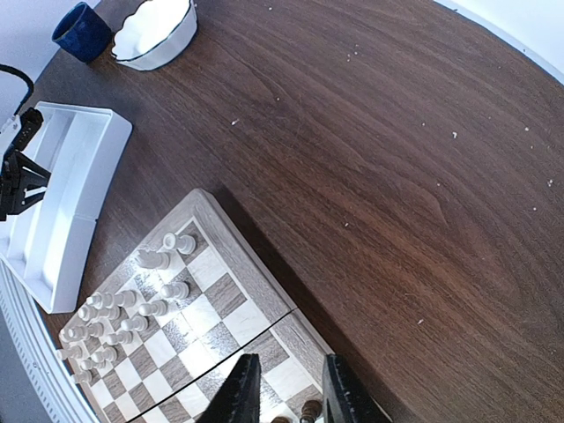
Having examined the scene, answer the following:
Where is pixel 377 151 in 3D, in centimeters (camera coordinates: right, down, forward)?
(8.4, -5.3, 26.3)

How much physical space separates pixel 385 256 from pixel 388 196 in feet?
0.174

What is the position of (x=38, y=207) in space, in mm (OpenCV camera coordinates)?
(-407, -3, 373)

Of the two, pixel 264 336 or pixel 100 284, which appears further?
pixel 100 284

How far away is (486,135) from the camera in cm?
23.9

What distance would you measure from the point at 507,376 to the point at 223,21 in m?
0.527

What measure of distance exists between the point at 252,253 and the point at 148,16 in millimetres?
407

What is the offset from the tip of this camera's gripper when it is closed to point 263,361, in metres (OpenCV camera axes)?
(-0.020, 0.071, 0.132)

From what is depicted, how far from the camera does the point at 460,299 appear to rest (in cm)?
21.9

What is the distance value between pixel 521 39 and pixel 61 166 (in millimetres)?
640

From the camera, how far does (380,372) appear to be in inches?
8.76

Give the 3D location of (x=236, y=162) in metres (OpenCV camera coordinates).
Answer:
(-0.050, -0.047, 0.296)

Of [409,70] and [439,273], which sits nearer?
[439,273]

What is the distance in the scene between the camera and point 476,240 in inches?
8.85

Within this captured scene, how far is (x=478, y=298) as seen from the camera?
0.214 m

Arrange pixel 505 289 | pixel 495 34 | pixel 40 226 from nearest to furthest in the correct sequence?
pixel 505 289 → pixel 495 34 → pixel 40 226

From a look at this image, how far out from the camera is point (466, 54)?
259 mm

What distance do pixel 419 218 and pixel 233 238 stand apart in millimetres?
161

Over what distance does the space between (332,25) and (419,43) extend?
4.06 inches

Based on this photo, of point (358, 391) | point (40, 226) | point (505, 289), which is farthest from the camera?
point (40, 226)

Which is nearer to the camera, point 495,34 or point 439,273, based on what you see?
point 439,273

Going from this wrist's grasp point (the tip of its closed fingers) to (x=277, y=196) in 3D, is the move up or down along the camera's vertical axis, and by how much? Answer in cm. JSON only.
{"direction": "up", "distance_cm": 6.7}

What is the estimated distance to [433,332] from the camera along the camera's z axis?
0.718 ft

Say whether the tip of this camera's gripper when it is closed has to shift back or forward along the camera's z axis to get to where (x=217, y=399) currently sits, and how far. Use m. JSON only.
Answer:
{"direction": "back", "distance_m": 0.027}

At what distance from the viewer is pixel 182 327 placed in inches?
9.74

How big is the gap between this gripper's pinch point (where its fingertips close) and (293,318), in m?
0.138

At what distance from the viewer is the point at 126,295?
0.268 meters
